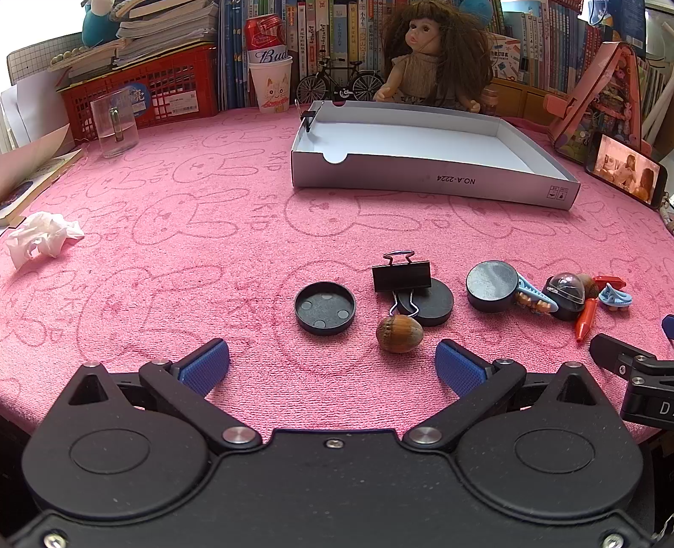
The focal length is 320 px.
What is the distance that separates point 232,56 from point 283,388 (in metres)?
0.589

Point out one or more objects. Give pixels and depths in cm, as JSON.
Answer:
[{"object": "paper cup", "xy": [270, 56], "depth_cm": 42.1}, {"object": "long-haired doll", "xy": [434, 53], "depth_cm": 41.0}, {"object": "red basket", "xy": [153, 90], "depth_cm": 46.8}, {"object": "pink cloth", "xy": [174, 219], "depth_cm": 24.6}, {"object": "small model bicycle", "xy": [336, 81], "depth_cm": 53.1}, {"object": "hazelnut", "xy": [399, 333], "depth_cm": 14.9}]

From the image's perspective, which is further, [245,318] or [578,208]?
[578,208]

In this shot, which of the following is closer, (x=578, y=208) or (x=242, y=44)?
(x=578, y=208)

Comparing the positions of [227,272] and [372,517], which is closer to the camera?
[372,517]

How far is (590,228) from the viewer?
0.256m

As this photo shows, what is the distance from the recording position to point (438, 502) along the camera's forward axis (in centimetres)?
4.2

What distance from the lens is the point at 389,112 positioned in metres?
0.426

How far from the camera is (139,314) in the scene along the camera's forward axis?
170mm

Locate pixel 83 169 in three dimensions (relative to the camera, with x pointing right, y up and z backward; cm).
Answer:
(-40.5, 16.5, -36.7)

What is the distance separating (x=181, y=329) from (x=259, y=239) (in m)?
0.089

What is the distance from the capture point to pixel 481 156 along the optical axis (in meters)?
0.362

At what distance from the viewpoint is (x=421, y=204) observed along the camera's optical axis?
26.3cm

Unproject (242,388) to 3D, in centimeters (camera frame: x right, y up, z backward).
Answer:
(-4.5, -5.5, -14.1)

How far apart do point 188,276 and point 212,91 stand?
476 millimetres

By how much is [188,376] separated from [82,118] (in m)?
0.729

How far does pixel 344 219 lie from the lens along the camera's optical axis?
0.243 meters

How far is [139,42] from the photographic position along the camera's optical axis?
38.8cm
